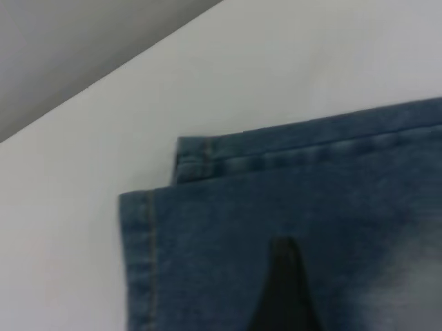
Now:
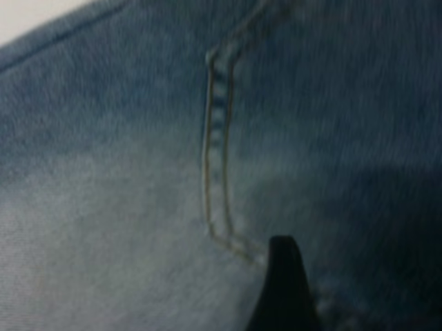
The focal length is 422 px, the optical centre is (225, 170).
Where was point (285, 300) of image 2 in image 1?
on the gripper
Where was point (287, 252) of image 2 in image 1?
on the gripper
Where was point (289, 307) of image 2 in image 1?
on the gripper
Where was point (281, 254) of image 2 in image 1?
on the gripper
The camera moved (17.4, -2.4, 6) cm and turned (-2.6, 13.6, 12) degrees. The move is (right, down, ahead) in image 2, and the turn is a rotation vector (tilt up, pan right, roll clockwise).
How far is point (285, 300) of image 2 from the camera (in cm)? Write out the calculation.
In image 1: it moves with the camera, so can't triangulate
Depth ≈ 9.1 cm
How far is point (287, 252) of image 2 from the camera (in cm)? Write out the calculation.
In image 1: it moves with the camera, so can't triangulate
Depth ≈ 11.3 cm
